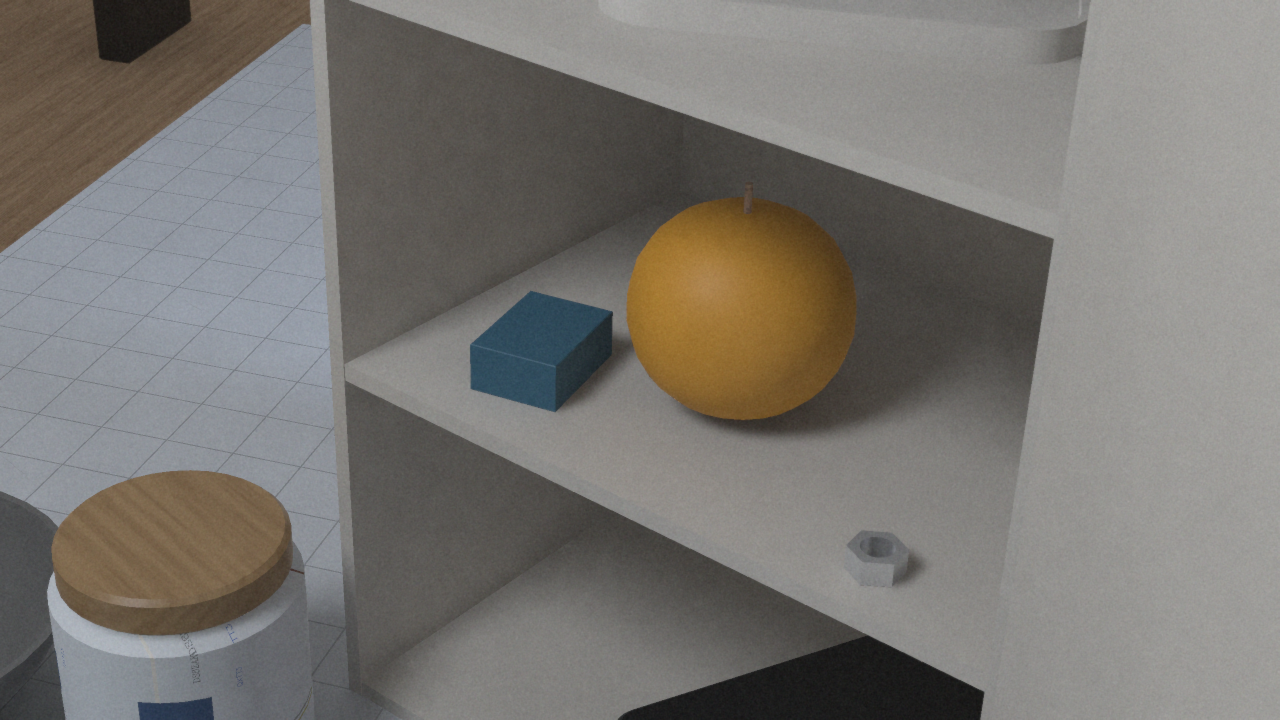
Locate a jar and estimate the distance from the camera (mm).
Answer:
(181,603), 638 mm

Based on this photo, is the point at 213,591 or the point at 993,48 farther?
the point at 213,591

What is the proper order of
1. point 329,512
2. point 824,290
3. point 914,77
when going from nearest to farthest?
point 914,77, point 824,290, point 329,512

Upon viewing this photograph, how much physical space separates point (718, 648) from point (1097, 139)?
14.62 inches

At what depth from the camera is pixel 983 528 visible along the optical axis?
0.595 meters

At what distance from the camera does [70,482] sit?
861 mm

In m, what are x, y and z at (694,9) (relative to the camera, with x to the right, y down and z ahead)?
(0.016, -0.101, 0.560)

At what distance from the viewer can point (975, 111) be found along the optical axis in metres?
0.518

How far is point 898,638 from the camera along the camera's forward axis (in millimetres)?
551

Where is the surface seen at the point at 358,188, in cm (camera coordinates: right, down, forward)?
(-9.3, -5.7, 64.4)

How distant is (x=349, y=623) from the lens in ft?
2.388

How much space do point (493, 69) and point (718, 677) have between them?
24.8 centimetres

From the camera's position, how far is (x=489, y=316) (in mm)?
701

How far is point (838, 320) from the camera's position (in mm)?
617

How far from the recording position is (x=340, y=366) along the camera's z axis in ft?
2.198

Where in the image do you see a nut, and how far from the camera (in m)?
[876, 558], 0.565 m

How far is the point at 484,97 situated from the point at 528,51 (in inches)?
4.95

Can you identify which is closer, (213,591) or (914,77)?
(914,77)

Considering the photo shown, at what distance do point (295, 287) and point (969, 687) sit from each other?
45.1 centimetres
